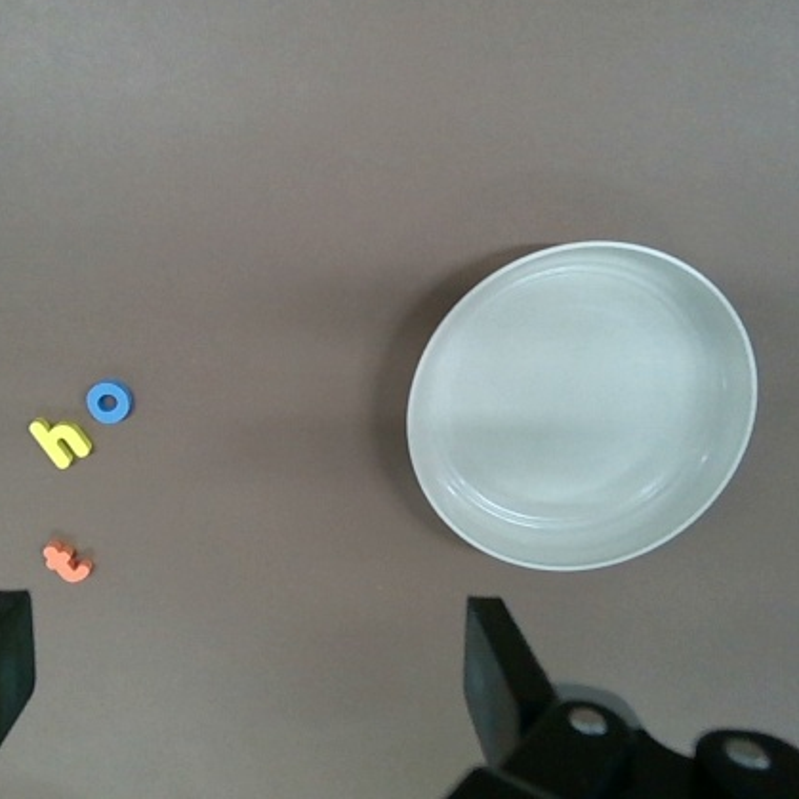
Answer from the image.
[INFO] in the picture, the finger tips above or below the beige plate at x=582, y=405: below
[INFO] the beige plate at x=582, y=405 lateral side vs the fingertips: right
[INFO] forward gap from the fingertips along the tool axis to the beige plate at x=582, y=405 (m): 0.272
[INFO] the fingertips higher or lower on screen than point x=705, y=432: lower
